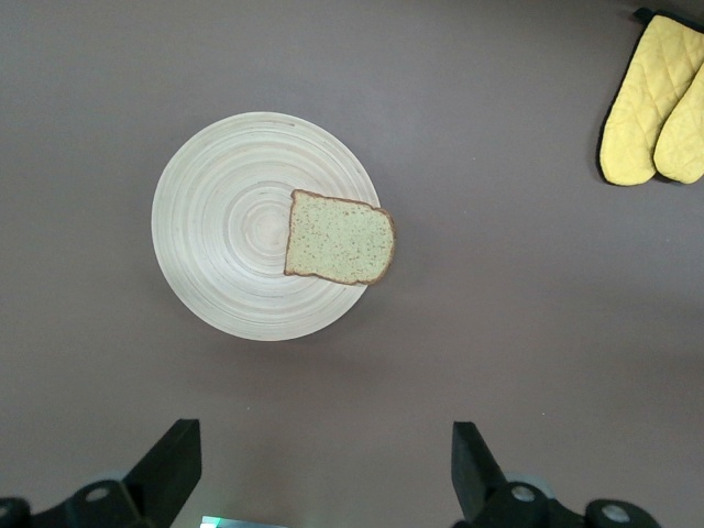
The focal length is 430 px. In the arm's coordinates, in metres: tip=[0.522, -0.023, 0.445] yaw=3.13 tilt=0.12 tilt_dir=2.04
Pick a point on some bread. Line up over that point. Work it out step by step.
Bread: at (341, 239)
Where the gripper would land: (329, 255)
Gap right in the image ≈ 0.017 m
Gap up in the image ≈ 0.021 m
Image right, in the arm's axes = (cos(yaw), sin(yaw)) = (cos(3.13), sin(3.13)) = (-1.000, 0.012)
Image up, in the arm's axes = (-sin(yaw), cos(yaw)) = (-0.012, -1.000)
Move = gap right × image right + gap up × image up = 0.017 × (-1.000, 0.012) + 0.021 × (-0.012, -1.000) = (-0.017, -0.021) m
New position = tip + move = (0.522, -0.023) + (-0.017, -0.021) = (0.505, -0.044) m
Length of the move = √((-0.017)² + (-0.021)²) = 0.027 m
Lined up before the move (within 0.02 m)? 0.027 ≥ 0.02, so no
